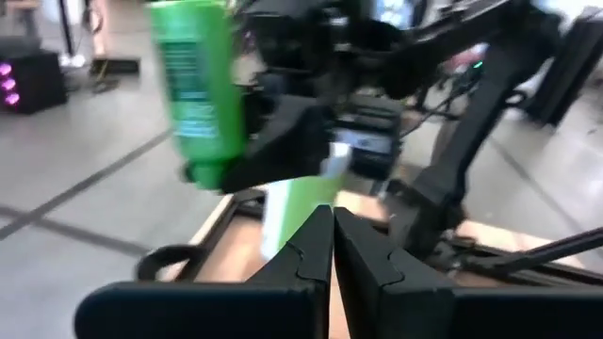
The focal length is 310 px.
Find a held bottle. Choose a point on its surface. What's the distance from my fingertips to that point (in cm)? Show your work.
Where the fingertips would meet: pixel (331, 225), depth ~ 11.0 cm
Held bottle: pixel (197, 89), depth ~ 15.3 cm
Ahead = object depth - fingertip depth = 15.3 - 11.0 = 4.3 cm
Right of the fingertips ~ -6.4 cm
Down from the fingertips ~ -6.0 cm
Distance = sqrt(ahead**2 + right**2 + down**2) = sqrt(4.3**2 + (-6.4)**2 + (-6.0)**2) = 9.8 cm
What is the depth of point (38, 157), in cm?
216.6
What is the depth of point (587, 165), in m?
3.963
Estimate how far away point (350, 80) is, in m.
0.274
